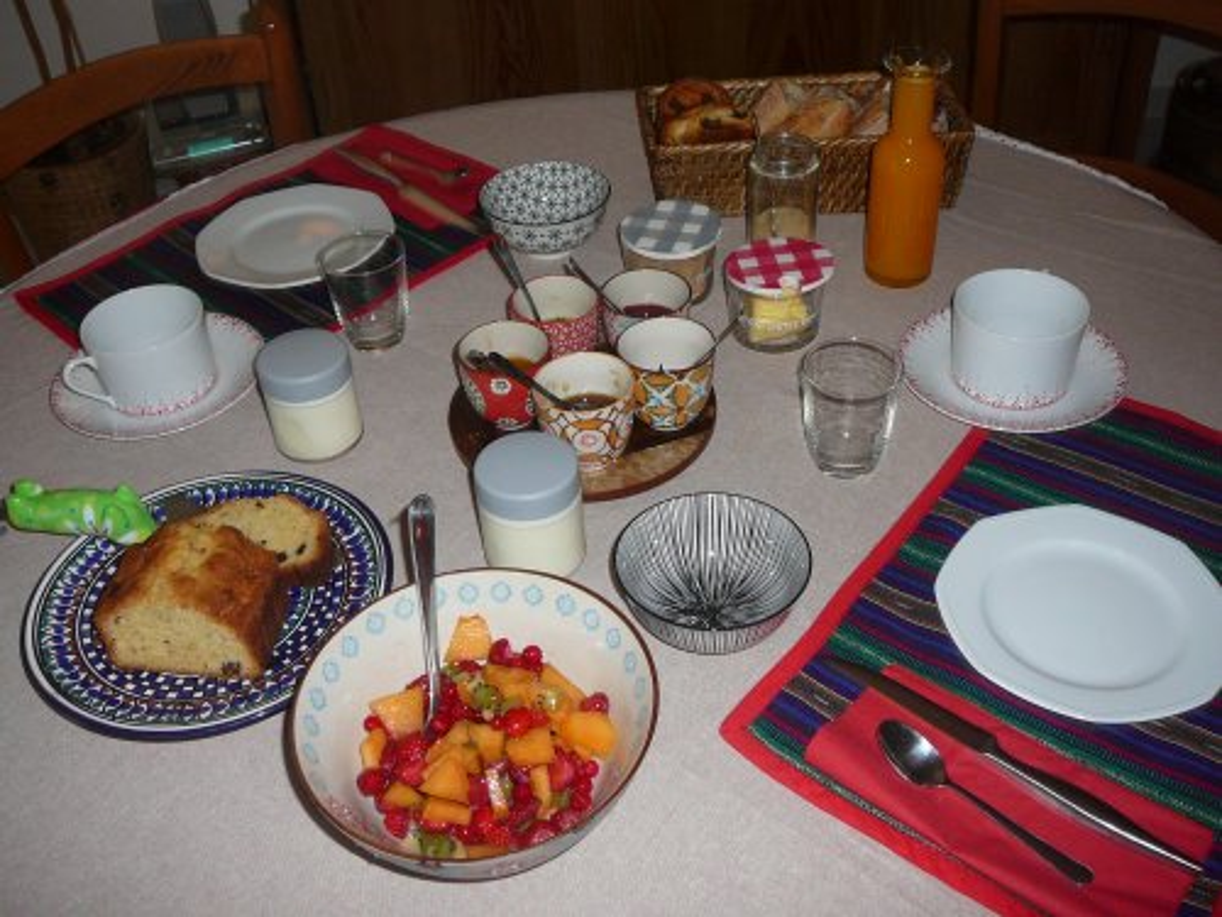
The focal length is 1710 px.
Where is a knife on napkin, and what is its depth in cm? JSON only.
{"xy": [1010, 764], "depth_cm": 95.1}
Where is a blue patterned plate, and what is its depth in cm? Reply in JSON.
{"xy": [194, 698], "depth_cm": 102.0}
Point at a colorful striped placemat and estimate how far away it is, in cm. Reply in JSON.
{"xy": [270, 301], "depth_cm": 135.1}
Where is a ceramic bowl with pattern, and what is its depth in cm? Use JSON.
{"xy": [402, 661], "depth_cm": 100.0}
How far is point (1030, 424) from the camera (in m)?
1.168
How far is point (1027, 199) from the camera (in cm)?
141.2
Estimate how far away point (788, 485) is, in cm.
114.4
